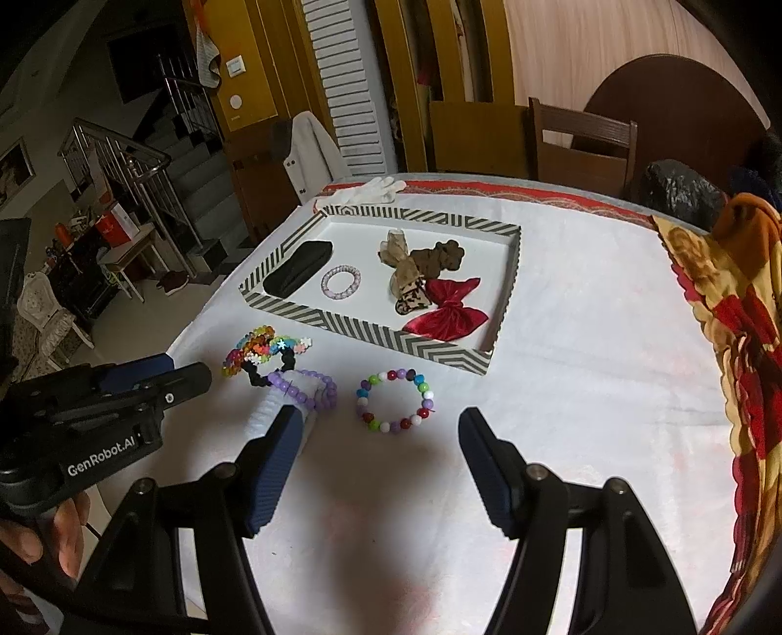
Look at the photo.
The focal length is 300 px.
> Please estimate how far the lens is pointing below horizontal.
46 degrees
